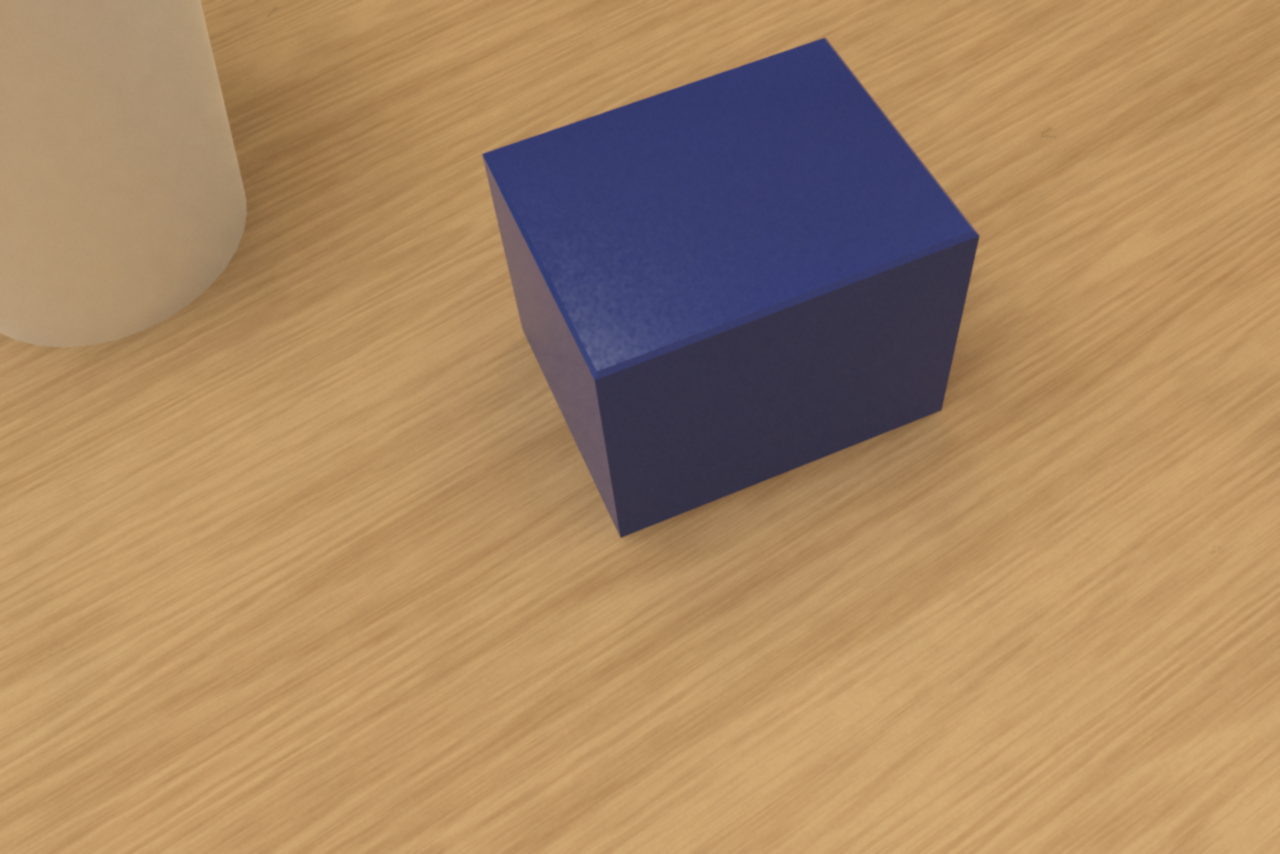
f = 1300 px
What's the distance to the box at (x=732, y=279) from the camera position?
about 8.1 in
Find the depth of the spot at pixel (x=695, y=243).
about 8.2 in
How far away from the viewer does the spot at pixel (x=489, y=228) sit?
about 11.1 in
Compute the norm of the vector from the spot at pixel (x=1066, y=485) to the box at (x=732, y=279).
about 3.1 in
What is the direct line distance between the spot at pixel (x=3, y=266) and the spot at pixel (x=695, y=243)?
about 5.2 in
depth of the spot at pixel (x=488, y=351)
about 10.4 in
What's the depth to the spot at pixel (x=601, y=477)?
about 9.1 in
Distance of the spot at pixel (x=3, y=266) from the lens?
about 9.6 in
